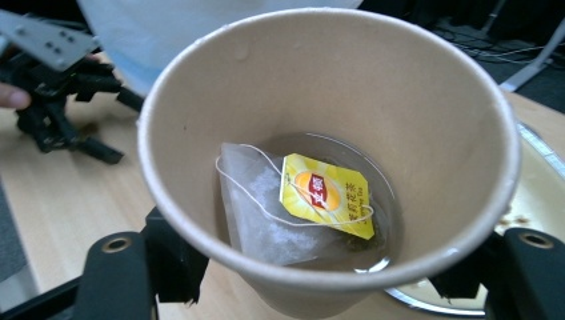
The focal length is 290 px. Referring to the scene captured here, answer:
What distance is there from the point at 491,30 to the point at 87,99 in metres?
2.32

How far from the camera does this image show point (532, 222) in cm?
28.3

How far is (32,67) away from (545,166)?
53.3cm

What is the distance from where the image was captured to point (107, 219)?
0.931ft

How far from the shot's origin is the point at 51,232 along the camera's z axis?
0.899 feet

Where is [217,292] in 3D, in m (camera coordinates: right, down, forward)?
(-0.054, 0.112, 0.243)

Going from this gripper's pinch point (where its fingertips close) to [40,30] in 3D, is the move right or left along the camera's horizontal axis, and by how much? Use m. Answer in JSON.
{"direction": "left", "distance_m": 0.228}

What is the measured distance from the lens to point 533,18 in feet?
5.57

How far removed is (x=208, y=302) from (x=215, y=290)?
10 millimetres

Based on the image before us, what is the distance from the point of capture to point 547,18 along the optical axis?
166.5 cm

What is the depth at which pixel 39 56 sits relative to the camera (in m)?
0.26

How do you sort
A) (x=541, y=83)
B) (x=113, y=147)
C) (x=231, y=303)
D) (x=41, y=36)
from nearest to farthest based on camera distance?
(x=231, y=303) → (x=41, y=36) → (x=113, y=147) → (x=541, y=83)

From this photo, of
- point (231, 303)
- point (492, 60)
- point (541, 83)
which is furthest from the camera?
point (492, 60)

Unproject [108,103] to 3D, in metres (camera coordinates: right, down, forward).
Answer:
(-0.237, -0.077, 0.394)

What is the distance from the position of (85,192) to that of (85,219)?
3.4 centimetres

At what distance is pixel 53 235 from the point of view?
0.27m

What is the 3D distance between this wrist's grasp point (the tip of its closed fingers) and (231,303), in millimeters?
175

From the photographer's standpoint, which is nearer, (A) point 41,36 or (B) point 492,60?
(A) point 41,36

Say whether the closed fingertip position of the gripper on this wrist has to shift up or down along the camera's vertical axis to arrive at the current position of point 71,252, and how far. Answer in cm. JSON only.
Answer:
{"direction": "down", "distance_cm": 7.8}

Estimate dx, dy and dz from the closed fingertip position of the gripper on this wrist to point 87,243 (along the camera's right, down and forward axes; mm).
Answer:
(-190, 71, 155)

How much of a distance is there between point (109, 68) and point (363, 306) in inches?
14.43

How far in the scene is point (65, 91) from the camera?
0.30 meters

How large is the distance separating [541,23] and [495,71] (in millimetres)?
442

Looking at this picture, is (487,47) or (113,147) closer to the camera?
(113,147)

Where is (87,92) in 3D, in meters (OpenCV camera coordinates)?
(-0.222, -0.077, 0.328)

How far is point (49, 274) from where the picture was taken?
0.819 feet
